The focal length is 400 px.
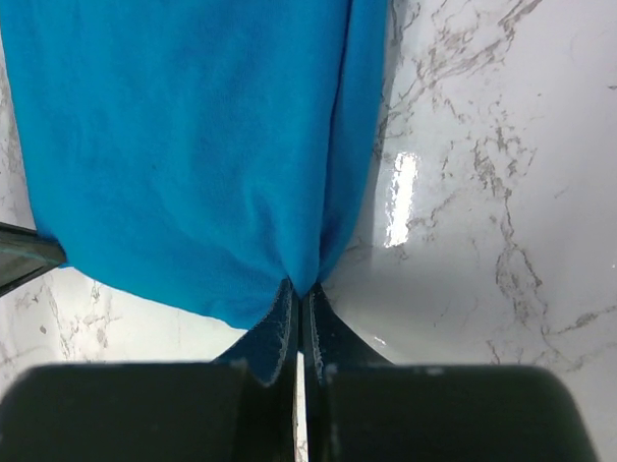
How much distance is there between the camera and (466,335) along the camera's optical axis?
12.3cm

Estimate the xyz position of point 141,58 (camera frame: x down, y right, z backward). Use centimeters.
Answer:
(-7.3, -7.1, -16.9)

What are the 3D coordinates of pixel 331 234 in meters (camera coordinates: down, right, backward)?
(0.001, 0.008, -0.137)

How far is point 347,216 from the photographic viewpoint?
0.443 feet

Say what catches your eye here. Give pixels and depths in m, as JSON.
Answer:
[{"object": "blue t-shirt", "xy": [187, 142], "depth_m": 0.162}]

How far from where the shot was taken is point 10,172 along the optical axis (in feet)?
0.964

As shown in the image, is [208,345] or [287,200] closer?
[287,200]

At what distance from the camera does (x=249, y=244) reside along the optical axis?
0.154 m

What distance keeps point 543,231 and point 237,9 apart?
120 mm

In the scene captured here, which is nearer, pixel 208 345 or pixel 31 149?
pixel 208 345

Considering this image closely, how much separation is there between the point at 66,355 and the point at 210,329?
17.5cm

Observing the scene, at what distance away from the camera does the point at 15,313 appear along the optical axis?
340 millimetres

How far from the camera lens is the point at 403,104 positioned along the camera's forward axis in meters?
0.121

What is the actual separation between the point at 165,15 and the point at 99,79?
0.178 ft

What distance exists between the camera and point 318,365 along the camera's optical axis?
0.074 metres

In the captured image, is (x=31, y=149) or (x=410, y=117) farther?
(x=31, y=149)

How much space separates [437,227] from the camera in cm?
12.2

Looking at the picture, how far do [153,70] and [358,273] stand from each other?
4.70 inches
